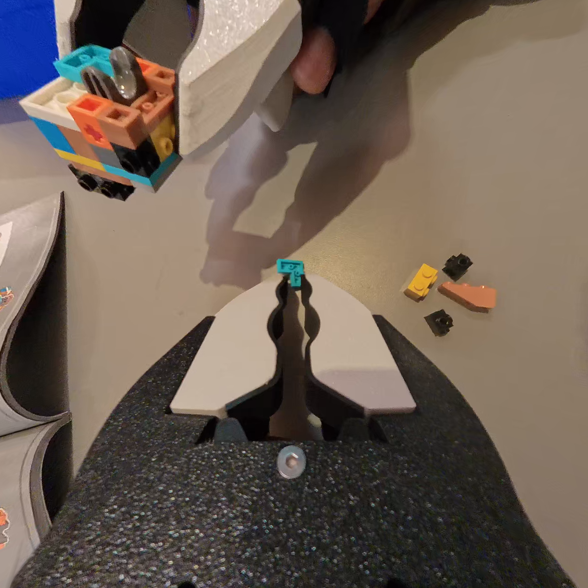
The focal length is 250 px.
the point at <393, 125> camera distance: 159 mm.
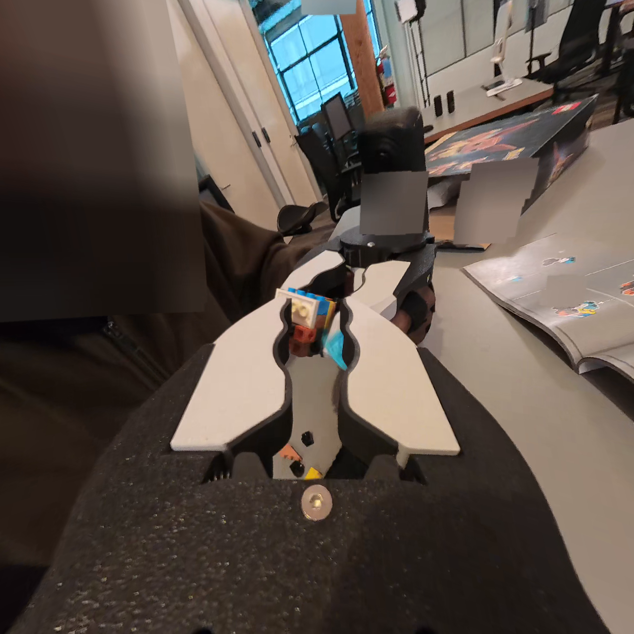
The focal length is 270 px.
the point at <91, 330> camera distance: 251 mm.
